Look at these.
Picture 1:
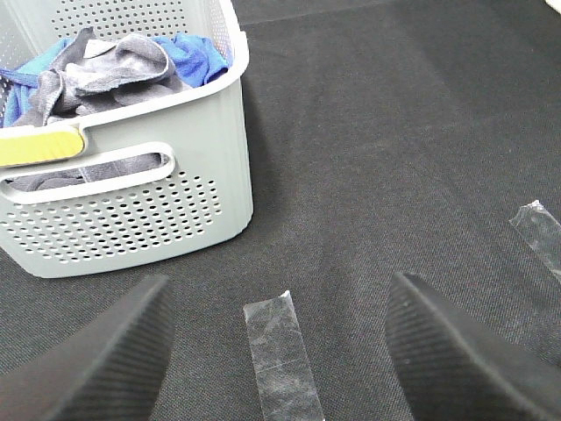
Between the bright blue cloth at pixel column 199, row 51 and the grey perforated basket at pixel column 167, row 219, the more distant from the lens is the bright blue cloth.
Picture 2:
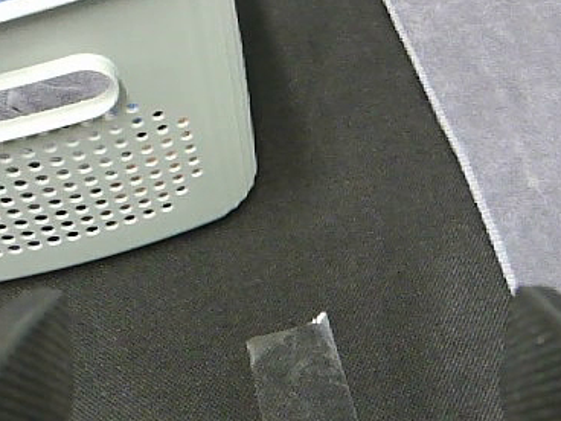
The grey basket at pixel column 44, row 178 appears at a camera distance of 14.2 inches.
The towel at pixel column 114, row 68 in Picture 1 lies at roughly 18.2 inches from the camera.
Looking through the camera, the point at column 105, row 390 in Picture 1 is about 3.0 inches away.
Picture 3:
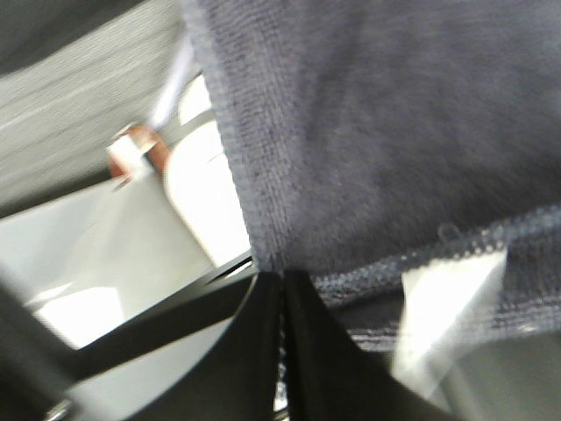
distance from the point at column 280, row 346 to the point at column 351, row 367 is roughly 1.2 inches
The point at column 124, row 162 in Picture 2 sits 14.3 inches from the camera.
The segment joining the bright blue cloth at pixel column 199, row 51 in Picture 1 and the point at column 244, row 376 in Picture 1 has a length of 14.1 inches.
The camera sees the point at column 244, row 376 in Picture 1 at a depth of 13.8 inches.
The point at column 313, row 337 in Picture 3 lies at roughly 3.3 inches from the camera.
